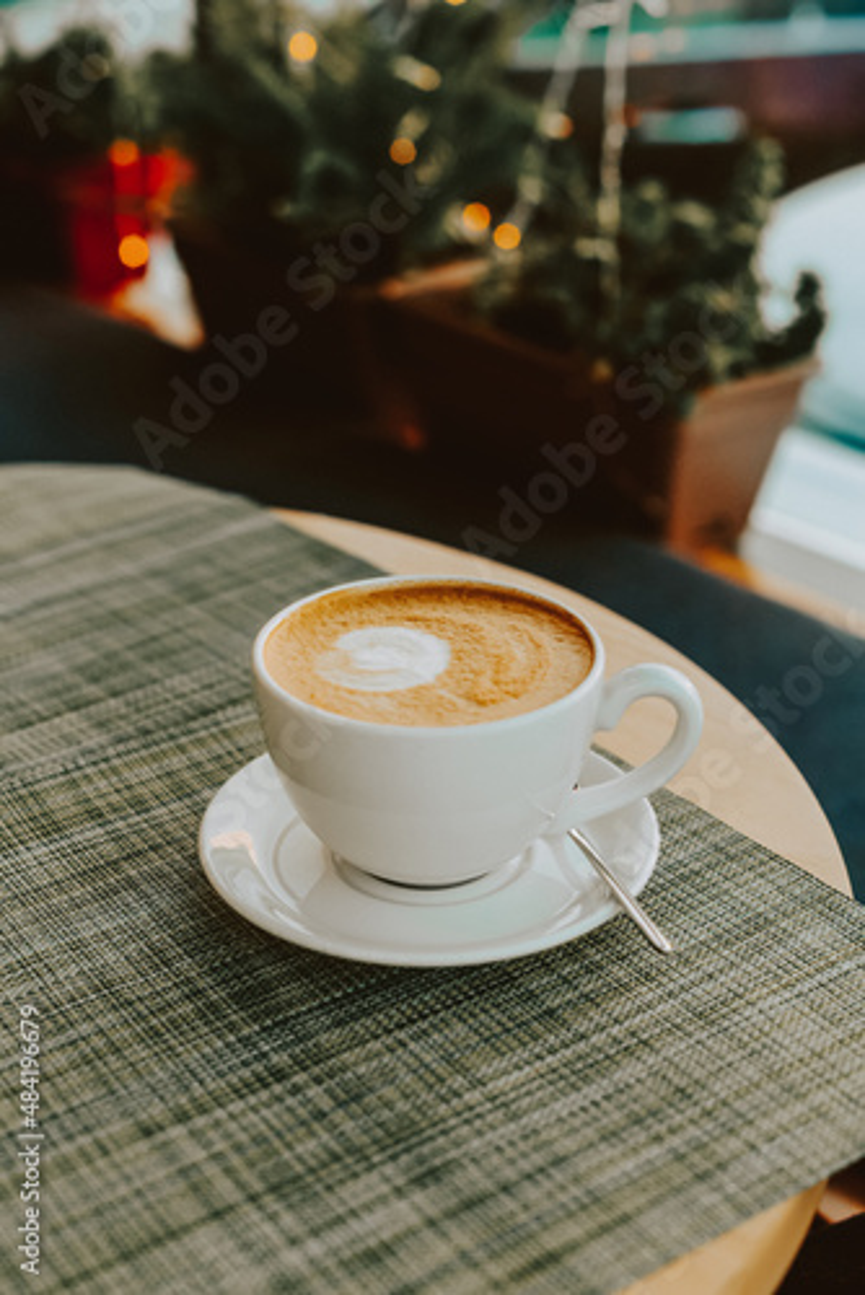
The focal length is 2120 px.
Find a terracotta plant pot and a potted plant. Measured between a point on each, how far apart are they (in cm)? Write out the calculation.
Terracotta plant pot: pixel (571, 402), depth ≈ 170.3 cm
Potted plant: pixel (617, 348), depth ≈ 169.2 cm
Difference in the image plane ≈ 5.6 cm
Depth difference = 170.3 - 169.2 = 1.1 cm
Total distance = sqrt(difference in the image plane^2 + depth difference^2) = sqrt(5.6^2 + 1.1^2) = 5.7 cm
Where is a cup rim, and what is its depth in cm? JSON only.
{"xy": [423, 729], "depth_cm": 64.7}
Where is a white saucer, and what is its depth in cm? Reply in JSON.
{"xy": [402, 915], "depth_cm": 68.1}
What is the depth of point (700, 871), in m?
0.722
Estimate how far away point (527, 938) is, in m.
0.663
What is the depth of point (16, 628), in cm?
89.7
